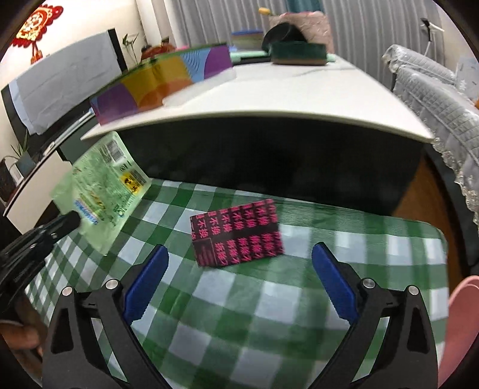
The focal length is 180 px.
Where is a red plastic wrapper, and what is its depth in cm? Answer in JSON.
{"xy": [233, 235], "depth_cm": 15.9}
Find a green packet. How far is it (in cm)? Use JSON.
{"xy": [105, 185], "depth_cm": 17.1}
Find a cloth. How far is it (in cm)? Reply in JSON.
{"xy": [262, 323], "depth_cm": 11.7}
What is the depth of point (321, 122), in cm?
12.1
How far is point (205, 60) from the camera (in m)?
0.251
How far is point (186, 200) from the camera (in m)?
0.226
